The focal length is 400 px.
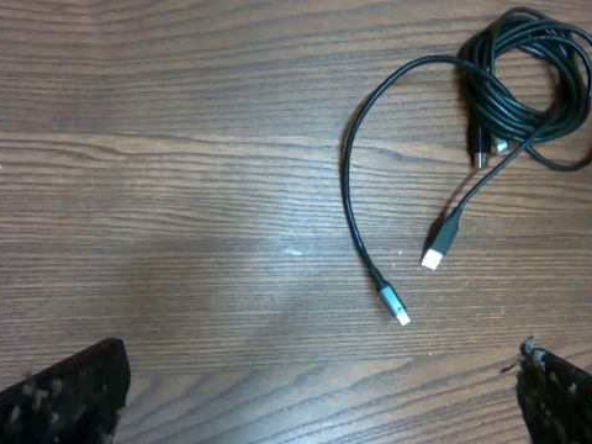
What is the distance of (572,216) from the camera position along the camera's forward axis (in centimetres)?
31.6

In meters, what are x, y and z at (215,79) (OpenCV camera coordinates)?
(-0.056, -0.101, 0.289)

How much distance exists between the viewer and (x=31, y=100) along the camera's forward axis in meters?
0.28

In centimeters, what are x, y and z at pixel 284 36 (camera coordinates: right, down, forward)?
(-0.8, -13.7, 29.7)

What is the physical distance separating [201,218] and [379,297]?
140 mm

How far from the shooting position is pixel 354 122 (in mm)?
282

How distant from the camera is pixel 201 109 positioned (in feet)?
0.94

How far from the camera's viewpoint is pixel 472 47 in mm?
302

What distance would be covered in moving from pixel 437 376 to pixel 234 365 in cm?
15.1

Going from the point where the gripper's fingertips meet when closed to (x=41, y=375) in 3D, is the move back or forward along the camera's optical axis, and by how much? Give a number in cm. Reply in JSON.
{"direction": "back", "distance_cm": 1.8}

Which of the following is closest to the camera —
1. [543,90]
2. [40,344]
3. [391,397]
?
[40,344]

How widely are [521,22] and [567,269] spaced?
0.20 m

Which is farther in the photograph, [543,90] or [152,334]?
[543,90]

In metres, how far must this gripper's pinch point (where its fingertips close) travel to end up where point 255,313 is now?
0.19

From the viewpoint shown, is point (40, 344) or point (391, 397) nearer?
point (40, 344)

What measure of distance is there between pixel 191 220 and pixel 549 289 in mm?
285

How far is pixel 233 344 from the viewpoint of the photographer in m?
0.28

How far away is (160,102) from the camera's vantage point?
28.4cm

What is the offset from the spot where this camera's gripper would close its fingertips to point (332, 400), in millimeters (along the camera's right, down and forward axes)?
(19, 94, 191)

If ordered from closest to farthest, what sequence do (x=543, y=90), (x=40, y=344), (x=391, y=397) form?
(x=40, y=344)
(x=391, y=397)
(x=543, y=90)

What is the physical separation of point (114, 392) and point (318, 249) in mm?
206

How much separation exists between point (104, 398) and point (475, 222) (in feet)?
0.94

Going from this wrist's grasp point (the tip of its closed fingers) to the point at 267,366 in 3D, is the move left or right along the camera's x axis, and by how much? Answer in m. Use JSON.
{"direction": "left", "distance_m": 0.027}

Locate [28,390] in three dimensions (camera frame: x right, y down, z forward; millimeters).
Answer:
(-45, 29, 71)

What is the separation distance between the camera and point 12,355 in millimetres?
266

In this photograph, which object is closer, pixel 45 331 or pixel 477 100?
pixel 45 331

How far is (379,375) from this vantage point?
291 millimetres
